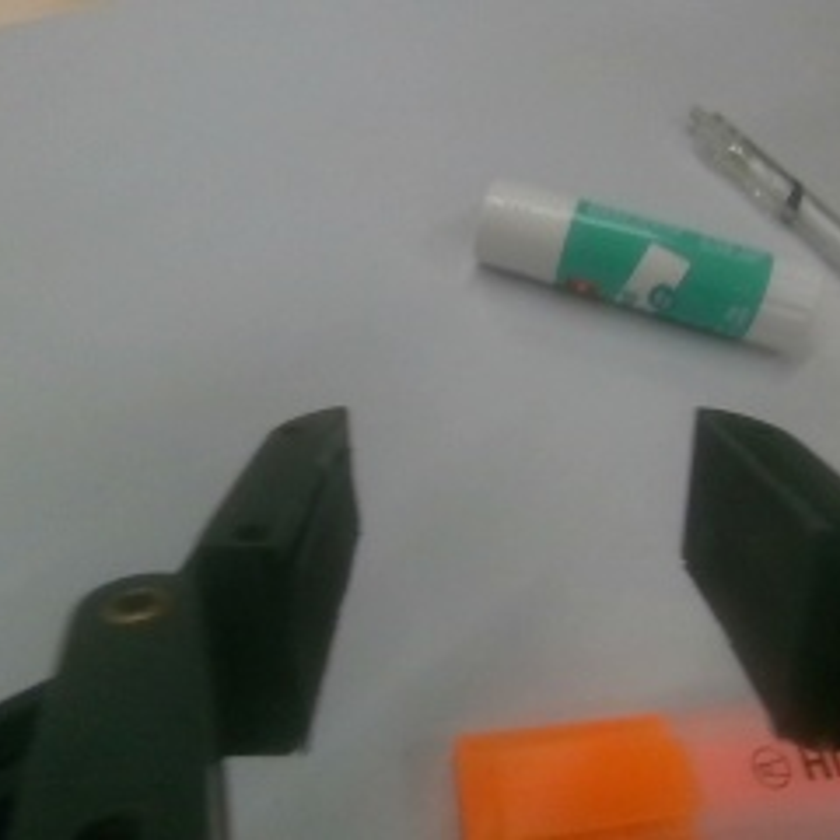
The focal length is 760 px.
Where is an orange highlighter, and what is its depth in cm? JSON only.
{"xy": [652, 778], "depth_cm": 13.6}
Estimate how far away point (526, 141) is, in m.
0.280
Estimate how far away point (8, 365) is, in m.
0.199
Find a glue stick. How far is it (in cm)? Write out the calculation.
Pixel: (610, 253)
Edges: (482, 219), (809, 312)
Apparent size = sqrt((809 - 482)^2 + (312 - 219)^2) = 340 px
Physical size ≈ 9.4 cm
Distance = focal length * physical size / apparent size = 760 * 9.4 / 340 = 21.0 cm
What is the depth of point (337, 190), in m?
0.255
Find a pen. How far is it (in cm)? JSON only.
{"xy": [733, 155], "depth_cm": 27.3}
